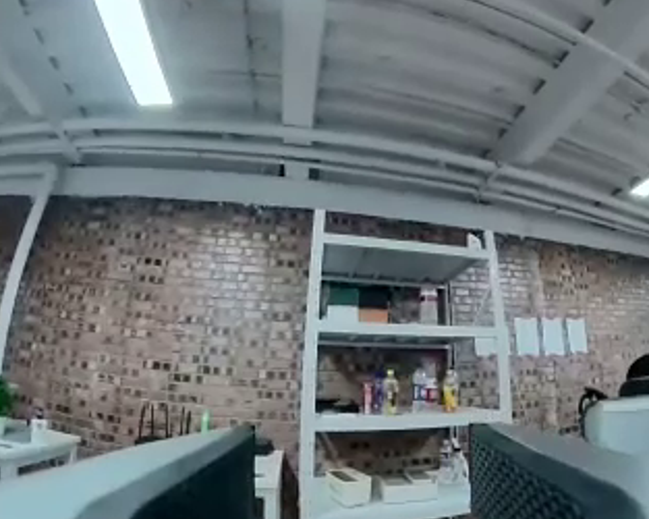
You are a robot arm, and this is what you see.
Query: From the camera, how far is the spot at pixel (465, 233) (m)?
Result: 2.386
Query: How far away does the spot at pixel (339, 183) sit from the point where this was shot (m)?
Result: 2.382
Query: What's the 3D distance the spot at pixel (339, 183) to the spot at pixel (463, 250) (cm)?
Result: 117.2
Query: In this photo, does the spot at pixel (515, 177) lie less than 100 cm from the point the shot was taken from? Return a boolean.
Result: false
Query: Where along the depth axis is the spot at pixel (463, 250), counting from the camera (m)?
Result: 1.537
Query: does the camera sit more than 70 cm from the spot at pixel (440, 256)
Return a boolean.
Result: true
